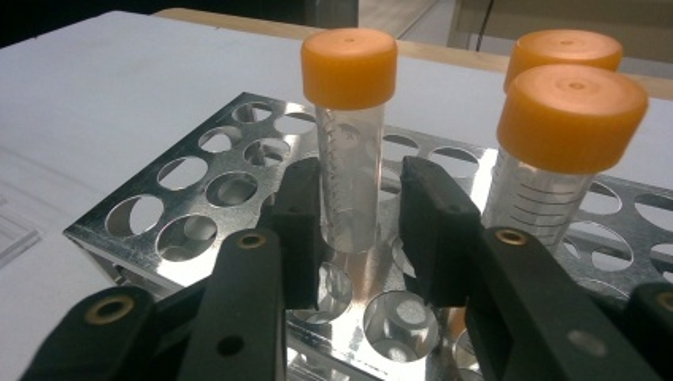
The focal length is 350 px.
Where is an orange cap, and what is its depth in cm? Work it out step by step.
Pixel: (349, 56)
Edge pixels: (302, 69), (396, 69)
Size in pixels = 396 - 302 = 94 px
Actual size ≈ 1.8 cm
Depth = focal length * actual size / size in pixels = 350 * 1.8 / 94 = 6.7 cm
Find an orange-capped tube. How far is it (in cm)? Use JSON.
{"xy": [553, 46], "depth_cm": 7.2}
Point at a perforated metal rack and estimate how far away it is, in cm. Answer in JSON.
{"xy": [153, 232], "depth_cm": 10.9}
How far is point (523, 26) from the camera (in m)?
1.267
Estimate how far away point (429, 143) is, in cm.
14.0
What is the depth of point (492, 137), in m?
0.266
